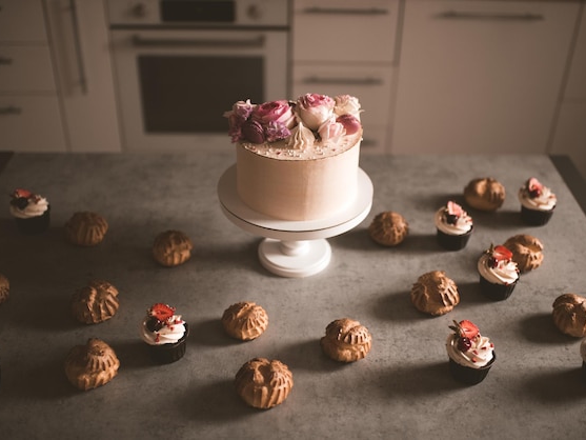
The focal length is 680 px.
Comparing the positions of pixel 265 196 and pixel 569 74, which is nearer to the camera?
pixel 265 196

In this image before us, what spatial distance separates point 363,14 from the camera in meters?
2.88

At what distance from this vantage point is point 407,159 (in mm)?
2181

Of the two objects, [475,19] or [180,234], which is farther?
[475,19]

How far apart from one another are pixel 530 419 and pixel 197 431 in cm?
65

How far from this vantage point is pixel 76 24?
2.88 m

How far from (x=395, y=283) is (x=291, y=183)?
1.25 ft

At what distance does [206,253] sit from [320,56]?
149 cm

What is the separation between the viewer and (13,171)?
2.08 m

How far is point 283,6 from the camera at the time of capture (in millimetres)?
2878

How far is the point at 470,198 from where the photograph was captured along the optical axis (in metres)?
1.94

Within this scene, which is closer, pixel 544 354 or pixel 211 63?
pixel 544 354

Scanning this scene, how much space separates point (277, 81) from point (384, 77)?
48 cm

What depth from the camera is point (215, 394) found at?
1386 millimetres

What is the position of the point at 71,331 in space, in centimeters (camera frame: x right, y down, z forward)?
(-50, 25, 154)

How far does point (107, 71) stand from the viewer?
9.81 ft

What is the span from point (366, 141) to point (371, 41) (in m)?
0.48

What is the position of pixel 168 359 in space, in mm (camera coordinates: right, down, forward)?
(-262, 294, 1449)

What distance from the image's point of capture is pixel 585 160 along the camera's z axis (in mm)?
3278

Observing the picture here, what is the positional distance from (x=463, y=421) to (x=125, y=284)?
0.85 m

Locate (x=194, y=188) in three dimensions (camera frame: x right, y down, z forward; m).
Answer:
(-0.29, -0.09, 2.03)
